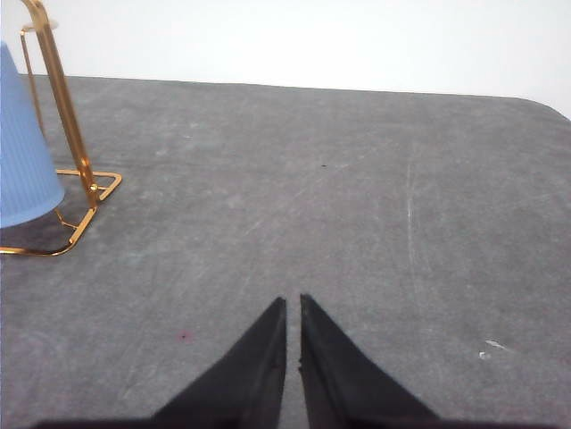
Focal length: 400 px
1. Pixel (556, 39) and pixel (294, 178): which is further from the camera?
Pixel (556, 39).
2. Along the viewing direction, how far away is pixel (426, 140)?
52.4 cm.
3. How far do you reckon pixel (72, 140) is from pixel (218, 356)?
21.0 cm.
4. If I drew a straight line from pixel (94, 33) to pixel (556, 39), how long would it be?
73.4 cm.
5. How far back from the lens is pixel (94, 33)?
65.9 cm.
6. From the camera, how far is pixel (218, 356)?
24.1 cm.
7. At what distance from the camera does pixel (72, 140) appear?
32.2 cm.
